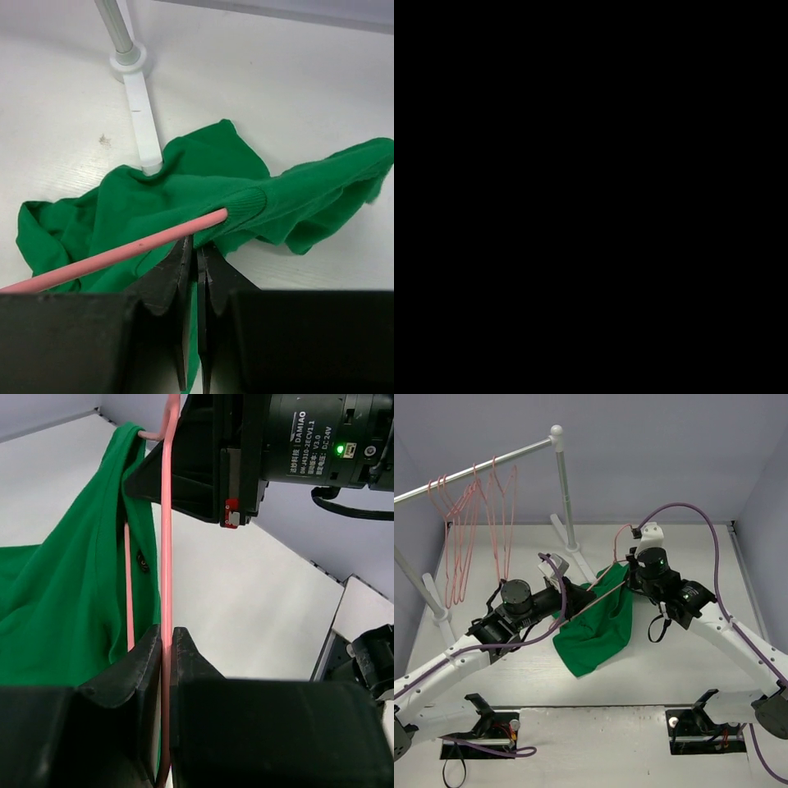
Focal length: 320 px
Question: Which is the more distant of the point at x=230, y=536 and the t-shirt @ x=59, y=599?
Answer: point at x=230, y=536

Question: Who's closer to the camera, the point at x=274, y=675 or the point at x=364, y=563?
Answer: point at x=274, y=675

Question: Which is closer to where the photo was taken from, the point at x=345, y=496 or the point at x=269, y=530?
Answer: point at x=345, y=496

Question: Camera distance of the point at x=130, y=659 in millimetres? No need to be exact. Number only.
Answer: 100

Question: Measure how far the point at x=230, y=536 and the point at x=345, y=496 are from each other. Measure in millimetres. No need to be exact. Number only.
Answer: 236

